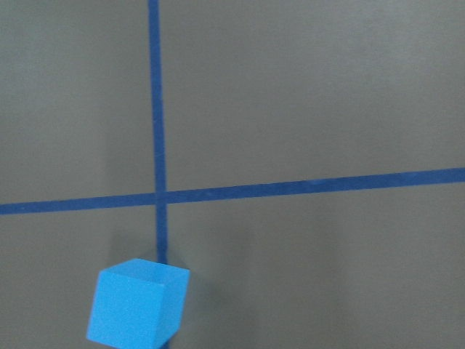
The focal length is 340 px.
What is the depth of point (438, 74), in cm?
24.0
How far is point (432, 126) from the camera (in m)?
0.239
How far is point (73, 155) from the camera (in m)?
0.300
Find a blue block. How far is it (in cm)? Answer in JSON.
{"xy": [139, 296], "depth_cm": 22.2}
